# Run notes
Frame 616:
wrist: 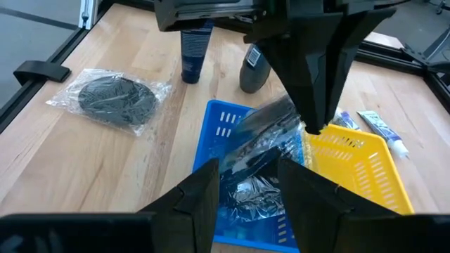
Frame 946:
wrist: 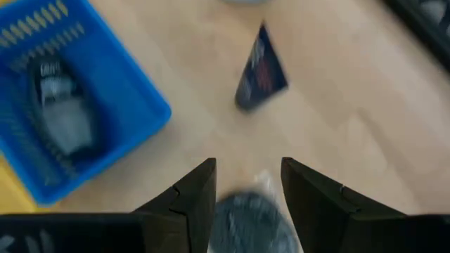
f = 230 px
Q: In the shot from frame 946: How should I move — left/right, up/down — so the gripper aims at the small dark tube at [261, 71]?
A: 15 millimeters to the right and 36 millimeters up.
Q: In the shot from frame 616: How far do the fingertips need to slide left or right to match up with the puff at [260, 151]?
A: 17 millimeters to the right.
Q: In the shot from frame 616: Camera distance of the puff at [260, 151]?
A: 183 millimeters.
